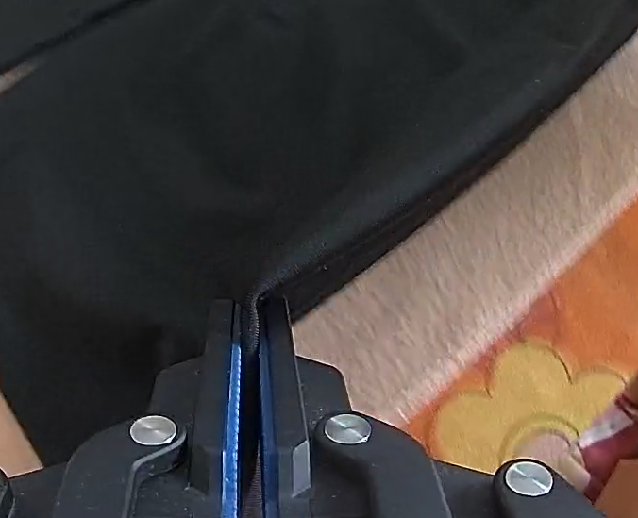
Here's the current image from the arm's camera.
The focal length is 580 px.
Q: I'd like to know the distance between the spot at pixel (495, 158) and the spot at pixel (206, 21). Answer in inches.
A: Approximately 4.6 inches.
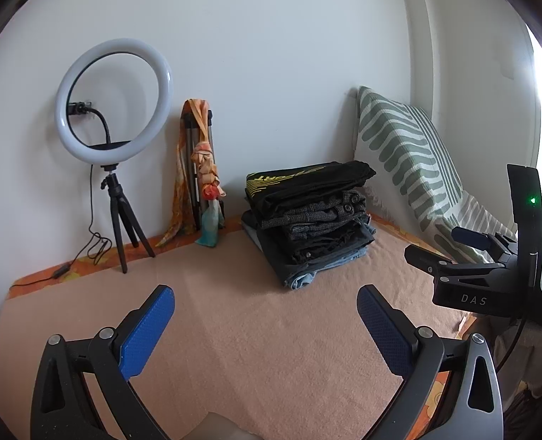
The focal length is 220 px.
Q: I'd like to know the distance between the spot at pixel (122, 285) and the spot at pixel (257, 190). Answer in inches.
A: Approximately 14.3 inches.
